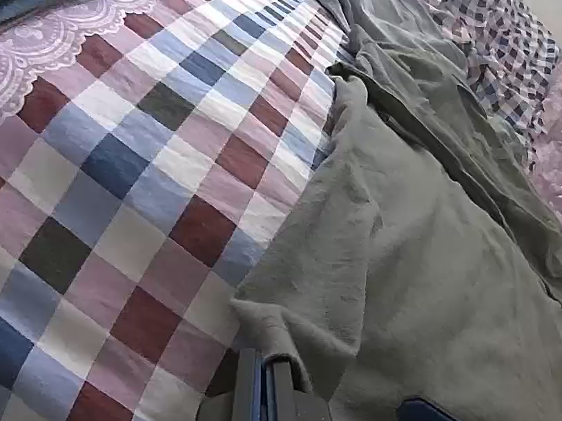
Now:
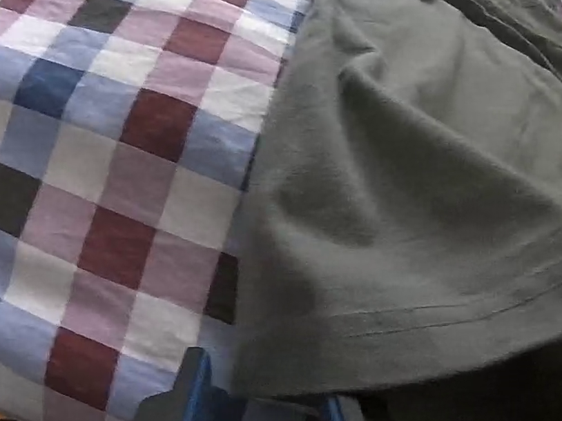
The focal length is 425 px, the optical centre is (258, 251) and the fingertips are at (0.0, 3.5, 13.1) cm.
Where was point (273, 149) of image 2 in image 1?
[278, 265]
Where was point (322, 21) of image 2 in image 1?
[338, 166]
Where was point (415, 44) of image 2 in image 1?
[404, 199]
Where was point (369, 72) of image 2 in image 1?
[370, 226]
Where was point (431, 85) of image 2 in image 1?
[410, 241]
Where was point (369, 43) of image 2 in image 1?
[369, 196]
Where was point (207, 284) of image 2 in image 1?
[212, 371]
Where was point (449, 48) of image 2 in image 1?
[428, 206]
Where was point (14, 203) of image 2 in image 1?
[62, 262]
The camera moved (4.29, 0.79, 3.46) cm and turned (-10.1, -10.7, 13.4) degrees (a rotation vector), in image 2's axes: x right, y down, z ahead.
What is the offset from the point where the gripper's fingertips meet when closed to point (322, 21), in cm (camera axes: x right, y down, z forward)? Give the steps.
In image 1: (338, 166)
Lens distortion: too large to triangulate
Depth ≈ 18.8 cm
Right of the camera ≈ 3.2 cm
Down from the camera ≈ -11.5 cm
Offset = (right, down, depth) - fingertips = (3.2, -11.5, 18.8) - (0.0, 3.5, 13.1) = (3.2, -15.0, 5.7) cm
Between the fingers? no
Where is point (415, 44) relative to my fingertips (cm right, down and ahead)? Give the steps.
In image 1: (404, 199)
Lens distortion: too large to triangulate
Depth ≈ 21.2 cm
Right of the camera ≈ 9.1 cm
Down from the camera ≈ -11.9 cm
Offset = (right, down, depth) - fingertips = (9.1, -11.9, 21.2) - (0.0, 3.5, 13.1) = (9.1, -15.4, 8.1) cm
Between the fingers? no
